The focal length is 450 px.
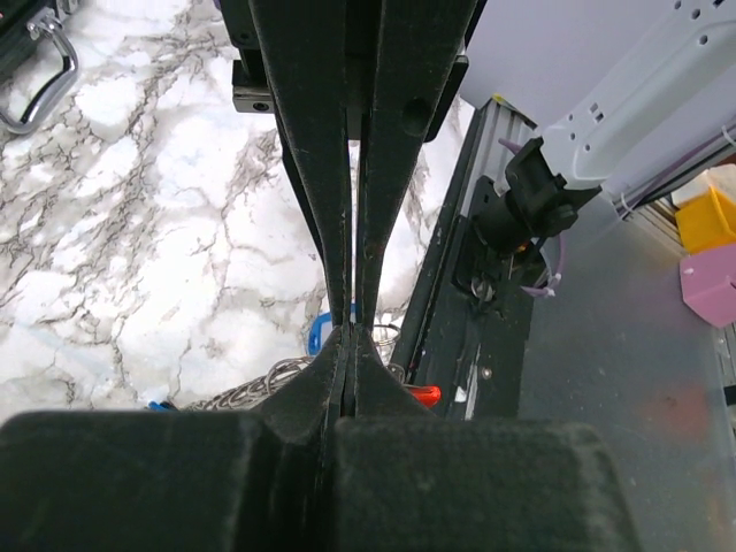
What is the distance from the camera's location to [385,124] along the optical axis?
11.5cm

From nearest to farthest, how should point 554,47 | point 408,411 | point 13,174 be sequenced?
point 408,411 < point 13,174 < point 554,47

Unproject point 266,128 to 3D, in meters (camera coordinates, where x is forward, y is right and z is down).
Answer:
(0.470, -0.110, -0.161)

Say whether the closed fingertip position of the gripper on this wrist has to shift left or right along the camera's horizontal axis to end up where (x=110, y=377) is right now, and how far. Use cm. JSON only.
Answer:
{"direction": "left", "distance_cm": 17.0}

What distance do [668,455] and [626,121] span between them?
0.424 m

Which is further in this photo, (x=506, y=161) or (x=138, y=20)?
(x=506, y=161)

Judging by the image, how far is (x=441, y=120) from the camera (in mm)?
157

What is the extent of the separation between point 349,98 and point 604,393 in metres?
0.547

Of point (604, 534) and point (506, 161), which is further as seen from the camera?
point (506, 161)

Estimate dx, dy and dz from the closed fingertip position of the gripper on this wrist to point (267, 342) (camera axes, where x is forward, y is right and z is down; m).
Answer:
(0.219, -0.078, 0.031)

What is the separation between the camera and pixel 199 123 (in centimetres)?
43.2

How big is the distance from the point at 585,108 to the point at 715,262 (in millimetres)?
533

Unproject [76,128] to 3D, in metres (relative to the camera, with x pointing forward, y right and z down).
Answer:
(0.369, -0.244, -0.127)

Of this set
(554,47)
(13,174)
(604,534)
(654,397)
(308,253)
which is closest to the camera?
(604,534)

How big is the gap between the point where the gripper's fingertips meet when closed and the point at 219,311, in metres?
0.240

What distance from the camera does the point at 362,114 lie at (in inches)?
4.77

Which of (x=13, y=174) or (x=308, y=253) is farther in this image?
(x=308, y=253)

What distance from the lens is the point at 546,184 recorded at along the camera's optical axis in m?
0.437

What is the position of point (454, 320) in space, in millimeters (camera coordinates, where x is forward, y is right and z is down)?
(480, 89, 41)

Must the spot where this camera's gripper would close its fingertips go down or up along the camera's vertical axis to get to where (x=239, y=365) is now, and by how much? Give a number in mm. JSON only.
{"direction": "down", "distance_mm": 46}

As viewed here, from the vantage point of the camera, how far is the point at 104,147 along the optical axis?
0.373 meters

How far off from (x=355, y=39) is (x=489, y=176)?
0.561m

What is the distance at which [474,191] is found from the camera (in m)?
0.599

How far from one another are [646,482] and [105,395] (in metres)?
0.559

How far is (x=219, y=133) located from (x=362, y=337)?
374 mm

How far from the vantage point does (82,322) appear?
0.309m

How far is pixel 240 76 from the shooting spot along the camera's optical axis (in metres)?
0.161
